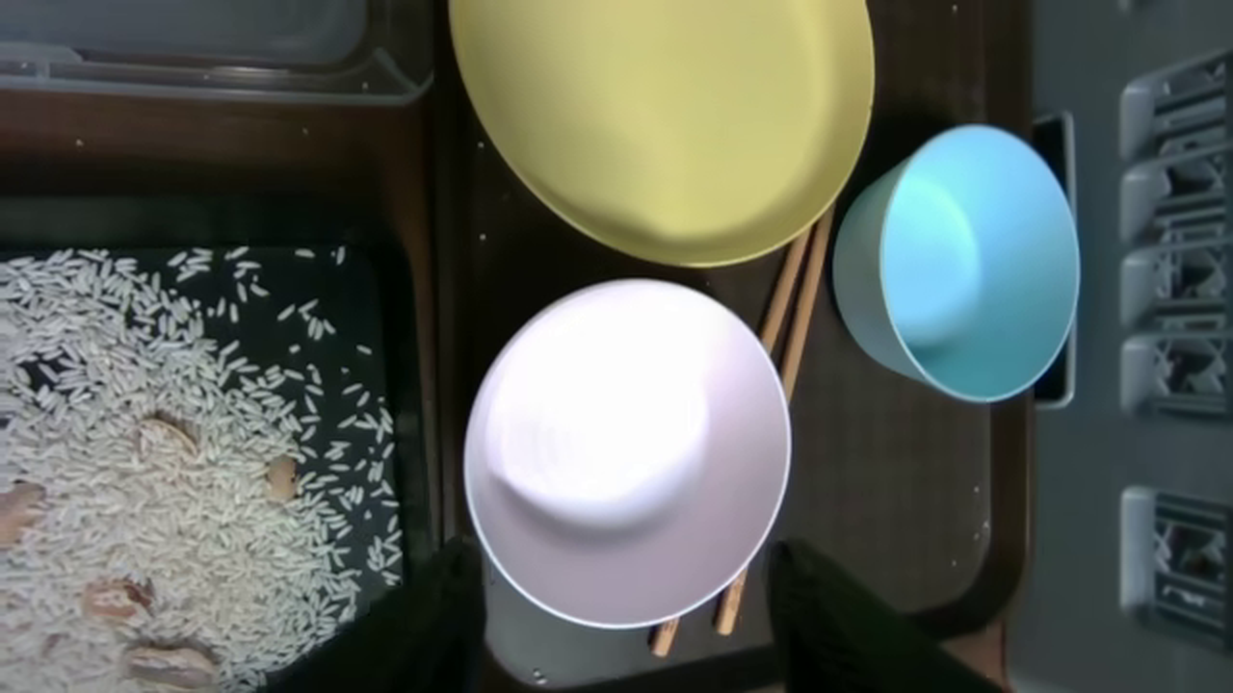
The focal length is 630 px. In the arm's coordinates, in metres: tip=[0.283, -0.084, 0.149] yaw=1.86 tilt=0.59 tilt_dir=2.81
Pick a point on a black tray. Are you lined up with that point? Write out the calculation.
Black tray: pixel (392, 289)
Where the gripper would land: (483, 451)
Gap right in the image ≈ -0.029 m
Gap up in the image ≈ 0.057 m
Image right, in the arm's axes = (cos(yaw), sin(yaw)) = (cos(1.86), sin(1.86)) = (-0.285, 0.958)
Image up, in the arm's axes = (-sin(yaw), cos(yaw)) = (-0.958, -0.285)
Move = gap right × image right + gap up × image up = -0.029 × (-0.285, 0.958) + 0.057 × (-0.958, -0.285) = (-0.046, -0.044) m
Goal = tip + move = (0.283, -0.084) + (-0.046, -0.044) = (0.237, -0.128) m
Distance to move = √((-0.046)² + (-0.044)²) = 0.064 m
Lined up (within 0.02 m)? 0.064 ≥ 0.02, so no
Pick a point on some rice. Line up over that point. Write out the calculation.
Rice: pixel (133, 424)
Where the gripper would land: (483, 451)
Gap right in the image ≈ -0.107 m
Gap up in the image ≈ 0.010 m
Image right, in the arm's axes = (cos(yaw), sin(yaw)) = (cos(1.86), sin(1.86)) = (-0.285, 0.958)
Image up, in the arm's axes = (-sin(yaw), cos(yaw)) = (-0.958, -0.285)
Move = gap right × image right + gap up × image up = -0.107 × (-0.285, 0.958) + 0.010 × (-0.958, -0.285) = (0.021, -0.105) m
Goal = tip + move = (0.283, -0.084) + (0.021, -0.105) = (0.304, -0.189) m
Distance to move = √(0.021² + (-0.105)²) = 0.107 m
Lined up already (within 0.02 m)? 0.107 ≥ 0.02, so no
